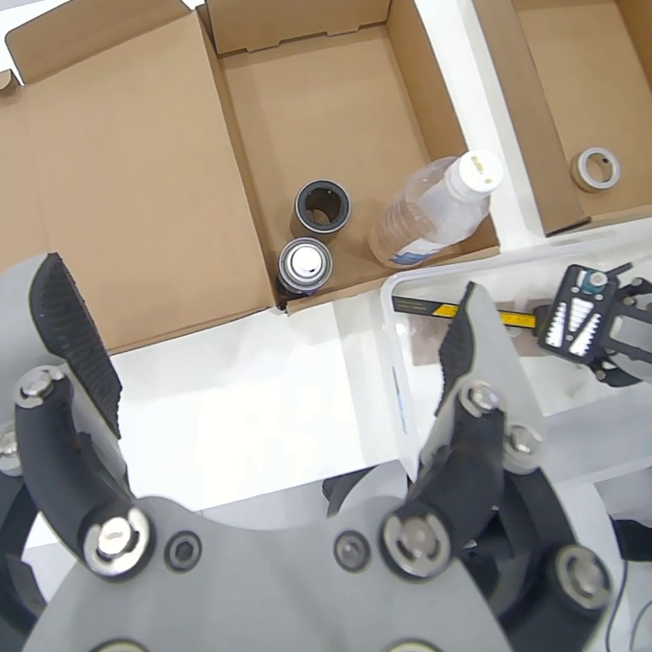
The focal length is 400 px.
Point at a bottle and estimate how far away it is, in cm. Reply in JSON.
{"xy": [444, 202], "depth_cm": 27.7}
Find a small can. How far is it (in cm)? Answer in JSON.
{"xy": [304, 266], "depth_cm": 31.9}
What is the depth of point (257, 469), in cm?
39.5
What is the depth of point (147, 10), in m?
0.377
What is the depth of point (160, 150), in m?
0.381
